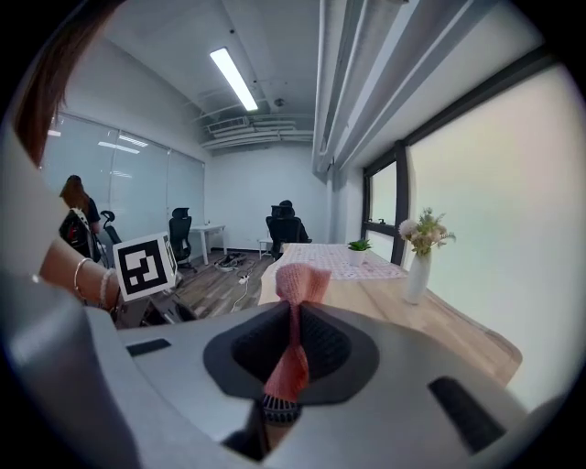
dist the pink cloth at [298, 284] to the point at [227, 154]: 429 cm
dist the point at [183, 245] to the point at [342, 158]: 315 cm
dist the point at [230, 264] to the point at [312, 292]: 288 cm
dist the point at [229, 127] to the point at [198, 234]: 259 cm
